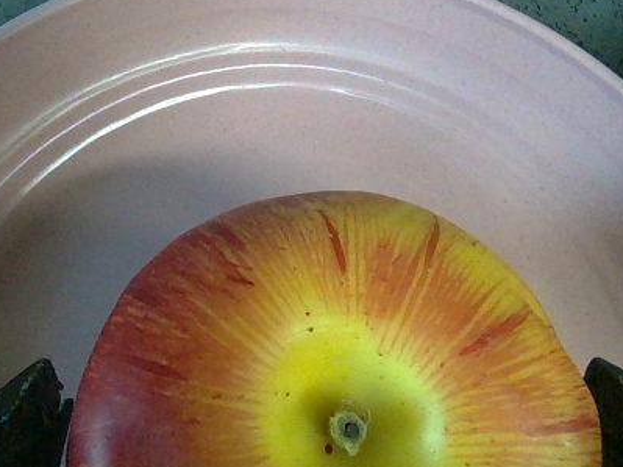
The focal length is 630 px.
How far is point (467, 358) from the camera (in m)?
0.073
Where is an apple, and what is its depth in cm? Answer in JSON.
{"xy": [333, 406], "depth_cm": 7.2}
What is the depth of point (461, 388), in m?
0.072
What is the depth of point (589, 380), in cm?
9.3
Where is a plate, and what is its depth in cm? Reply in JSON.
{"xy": [166, 96], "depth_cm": 14.4}
